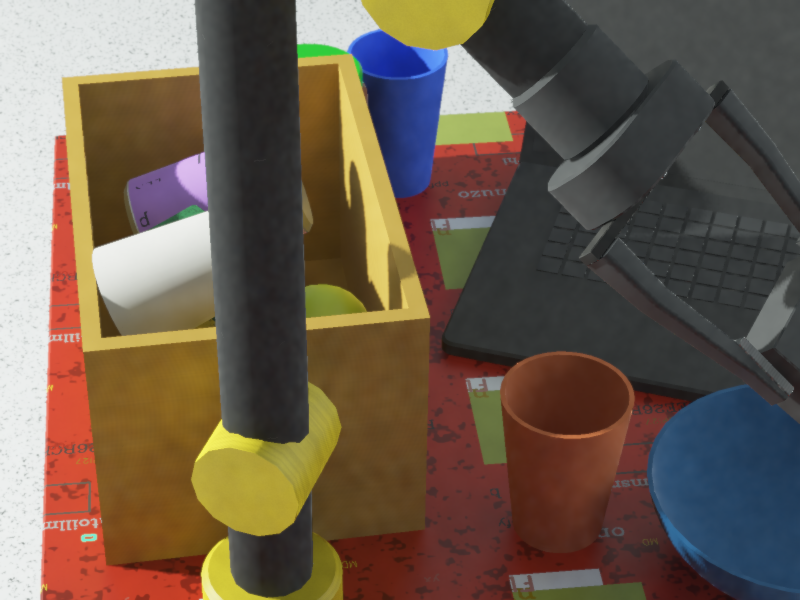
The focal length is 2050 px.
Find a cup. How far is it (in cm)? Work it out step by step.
Position in the image: (558, 465)
Endpoints: (528, 543), (578, 353)
Apparent size = √((578 - 528)² + (543 - 353)²) = 196 px
Actual size ≈ 12.4 cm
Distance = focal length × actual size / apparent size = 2050 × 12.4 / 196 = 129.7 cm
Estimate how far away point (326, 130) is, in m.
1.443
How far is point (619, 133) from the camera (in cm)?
93.0
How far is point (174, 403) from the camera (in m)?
1.194
